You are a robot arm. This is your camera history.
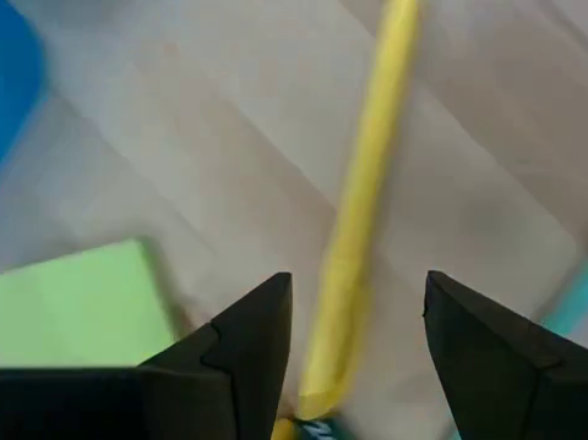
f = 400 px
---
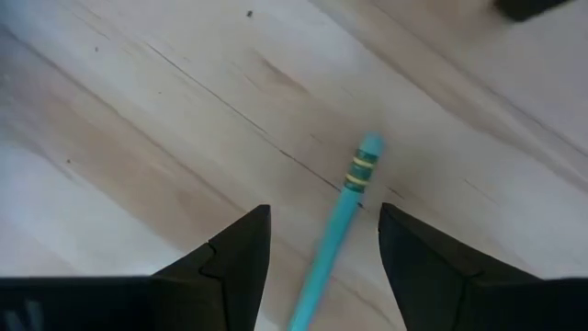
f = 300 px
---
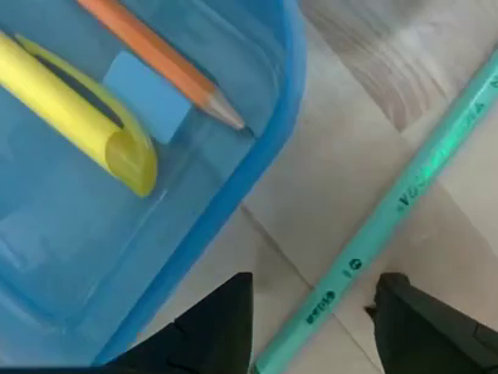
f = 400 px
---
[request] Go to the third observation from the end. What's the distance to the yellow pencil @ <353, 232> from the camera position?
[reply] 12.2 cm
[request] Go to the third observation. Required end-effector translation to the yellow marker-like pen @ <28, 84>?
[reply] 7.2 cm left, 5.3 cm up and 0.7 cm forward
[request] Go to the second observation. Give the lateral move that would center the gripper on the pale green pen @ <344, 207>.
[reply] 0.7 cm right
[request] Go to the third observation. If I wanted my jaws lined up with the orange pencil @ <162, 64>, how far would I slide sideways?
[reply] 3.9 cm left
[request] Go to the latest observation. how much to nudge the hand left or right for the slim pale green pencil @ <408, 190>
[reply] 2.2 cm right
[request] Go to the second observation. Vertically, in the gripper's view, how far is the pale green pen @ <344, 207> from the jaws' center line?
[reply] 0.4 cm up
